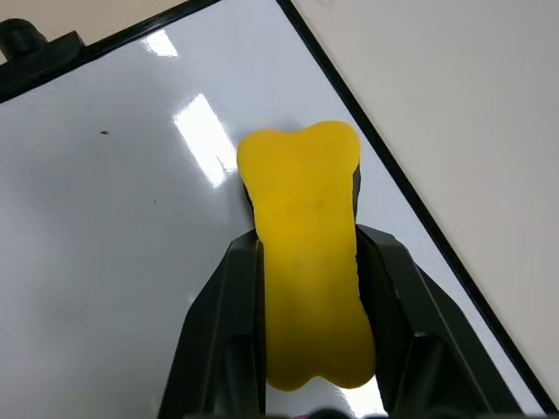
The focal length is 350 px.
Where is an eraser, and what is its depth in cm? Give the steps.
Position in the image: (307, 252)
Opposite edges: (297, 131), (314, 377)
Size in pixels = √((314 − 297)² + (377 − 131)²) = 247 px
True size ≈ 6.4 cm
Distance from the camera = focal length × true size / size in pixels = 350 × 6.4 / 247 = 9.1 cm
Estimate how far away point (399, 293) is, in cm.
6.7
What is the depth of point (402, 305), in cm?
6.5
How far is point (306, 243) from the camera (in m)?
0.087
